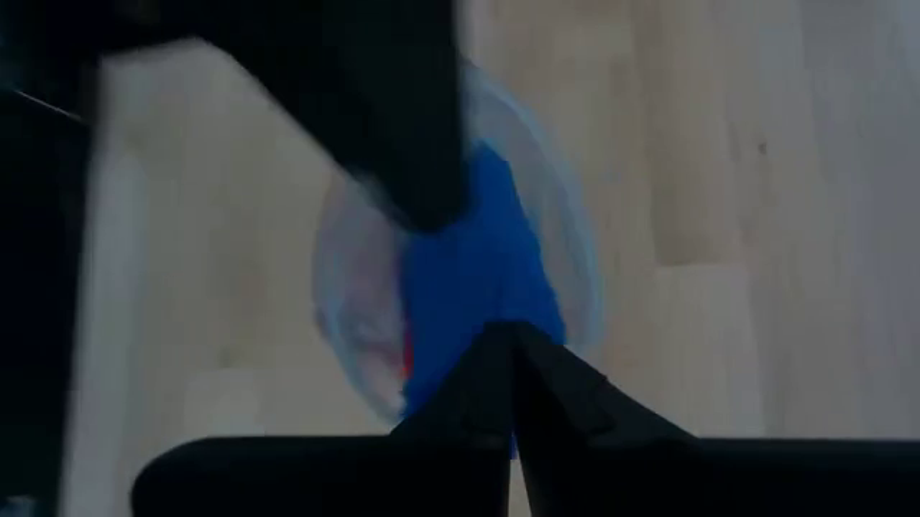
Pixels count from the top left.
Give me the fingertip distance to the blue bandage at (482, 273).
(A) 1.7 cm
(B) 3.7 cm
(A)
